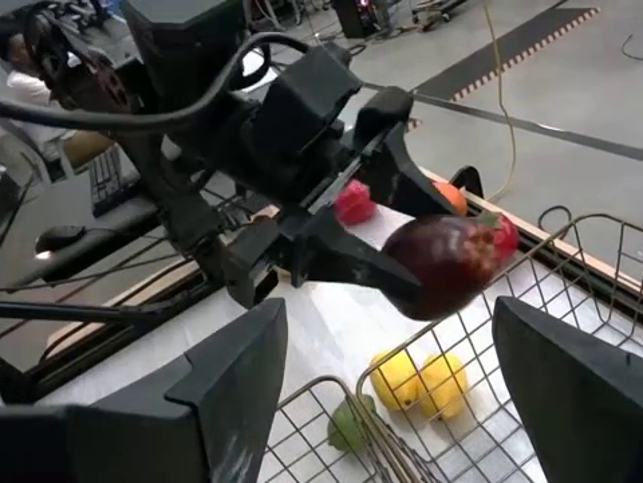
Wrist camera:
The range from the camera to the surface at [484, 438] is 40.7 cm.
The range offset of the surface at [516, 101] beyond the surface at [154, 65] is 260.3 cm.
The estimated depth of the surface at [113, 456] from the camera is 4.3 cm.
